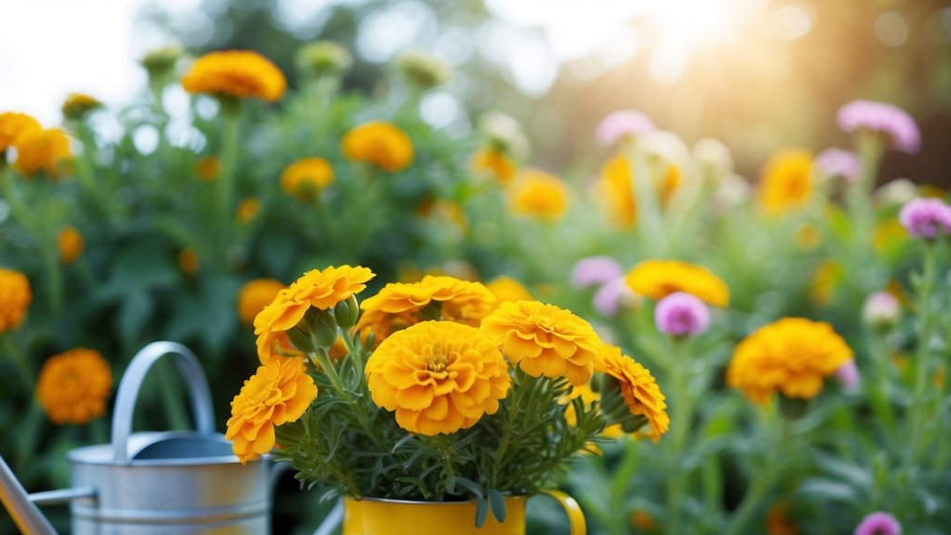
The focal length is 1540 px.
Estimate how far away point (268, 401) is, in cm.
86.4
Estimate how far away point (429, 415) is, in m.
0.835
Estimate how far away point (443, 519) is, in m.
0.909
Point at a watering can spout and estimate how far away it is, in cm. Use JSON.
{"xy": [17, 504], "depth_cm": 96.8}
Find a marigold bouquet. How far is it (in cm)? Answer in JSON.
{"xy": [431, 390], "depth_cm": 83.4}
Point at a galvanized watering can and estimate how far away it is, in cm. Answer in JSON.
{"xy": [143, 516], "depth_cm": 98.7}
